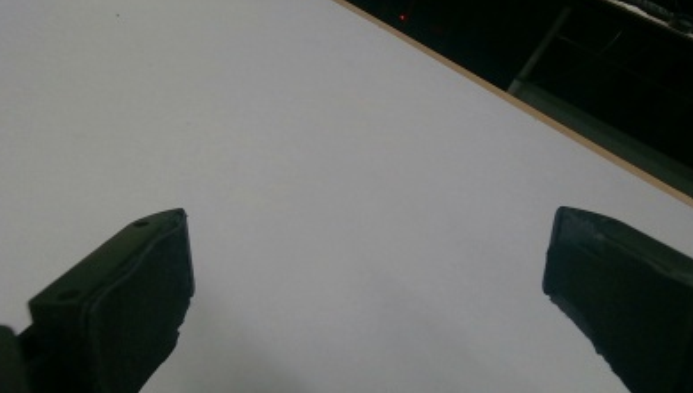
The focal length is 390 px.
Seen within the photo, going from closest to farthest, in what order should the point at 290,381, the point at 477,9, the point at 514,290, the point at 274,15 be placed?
the point at 290,381
the point at 514,290
the point at 274,15
the point at 477,9

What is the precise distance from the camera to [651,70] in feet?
4.48

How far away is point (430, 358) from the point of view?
147 millimetres

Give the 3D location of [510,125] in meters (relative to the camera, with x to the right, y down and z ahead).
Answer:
(0.150, -0.065, 0.357)

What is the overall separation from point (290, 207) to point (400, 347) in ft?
0.26

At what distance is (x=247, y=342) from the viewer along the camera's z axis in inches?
5.02

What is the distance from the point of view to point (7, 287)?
115 mm

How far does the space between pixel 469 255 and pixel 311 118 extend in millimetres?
126

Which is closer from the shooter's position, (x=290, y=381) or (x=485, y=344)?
(x=290, y=381)

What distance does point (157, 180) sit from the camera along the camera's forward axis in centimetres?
16.6

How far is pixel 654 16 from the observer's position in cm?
107.0

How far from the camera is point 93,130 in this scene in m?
0.17

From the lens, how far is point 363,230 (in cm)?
18.6

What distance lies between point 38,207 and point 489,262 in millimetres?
199

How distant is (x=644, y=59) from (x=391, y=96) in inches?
59.01

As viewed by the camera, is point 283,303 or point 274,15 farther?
point 274,15

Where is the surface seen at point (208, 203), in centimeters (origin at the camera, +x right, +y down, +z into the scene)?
(-6.0, 0.3, 16.6)

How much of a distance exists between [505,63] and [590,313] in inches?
64.64

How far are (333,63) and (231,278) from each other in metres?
0.23

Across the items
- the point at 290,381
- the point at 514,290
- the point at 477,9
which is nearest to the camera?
the point at 290,381

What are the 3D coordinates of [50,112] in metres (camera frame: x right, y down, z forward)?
(-0.138, -0.039, 0.174)

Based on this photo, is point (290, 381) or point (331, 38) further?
point (331, 38)

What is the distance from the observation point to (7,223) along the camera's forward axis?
0.13 metres
